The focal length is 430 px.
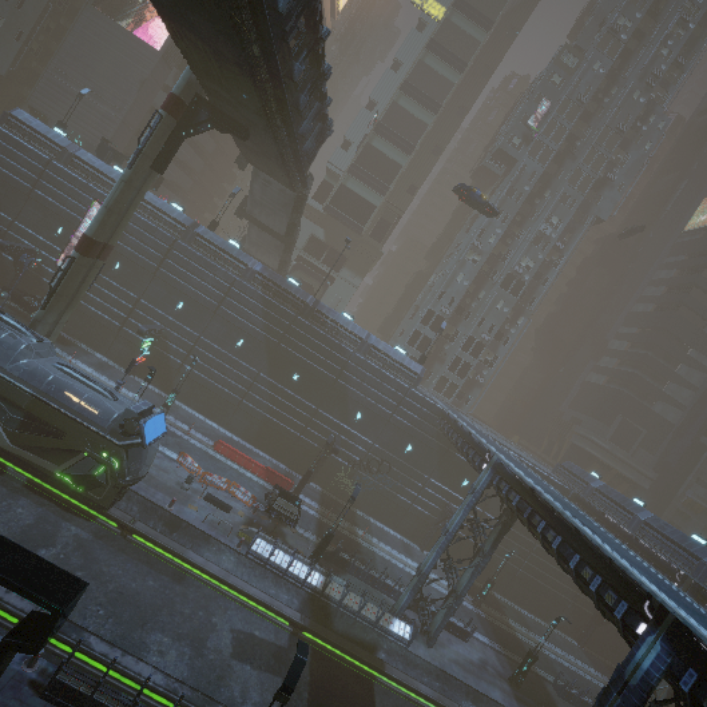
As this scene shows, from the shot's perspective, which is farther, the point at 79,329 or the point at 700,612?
the point at 79,329

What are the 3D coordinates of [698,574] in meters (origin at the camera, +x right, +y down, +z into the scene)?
(21.13, 13.48, 26.26)

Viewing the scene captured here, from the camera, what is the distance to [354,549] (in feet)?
105

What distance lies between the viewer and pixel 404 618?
25.6 metres

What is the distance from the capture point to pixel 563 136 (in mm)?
50647

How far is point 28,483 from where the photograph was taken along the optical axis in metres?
21.1

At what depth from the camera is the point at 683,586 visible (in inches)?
1070

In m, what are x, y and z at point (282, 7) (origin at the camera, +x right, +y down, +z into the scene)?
(-2.41, -11.83, 14.33)

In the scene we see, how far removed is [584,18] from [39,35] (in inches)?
2972

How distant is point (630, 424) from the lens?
5466 centimetres

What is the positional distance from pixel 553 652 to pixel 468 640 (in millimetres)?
12292

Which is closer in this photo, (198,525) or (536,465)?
(198,525)

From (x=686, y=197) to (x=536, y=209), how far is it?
28274mm

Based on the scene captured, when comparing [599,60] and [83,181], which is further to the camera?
[599,60]

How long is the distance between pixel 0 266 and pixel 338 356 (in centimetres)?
2955

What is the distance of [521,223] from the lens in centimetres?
5277

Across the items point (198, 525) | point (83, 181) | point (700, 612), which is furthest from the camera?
point (83, 181)

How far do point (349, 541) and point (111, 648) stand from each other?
1928 centimetres

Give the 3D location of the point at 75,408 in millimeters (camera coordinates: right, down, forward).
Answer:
(-12892, 2522, 20129)

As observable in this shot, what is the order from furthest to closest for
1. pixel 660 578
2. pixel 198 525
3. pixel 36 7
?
1. pixel 36 7
2. pixel 198 525
3. pixel 660 578

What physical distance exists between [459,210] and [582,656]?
2262 inches

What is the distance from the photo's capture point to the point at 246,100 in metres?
20.2

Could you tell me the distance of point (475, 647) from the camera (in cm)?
2934
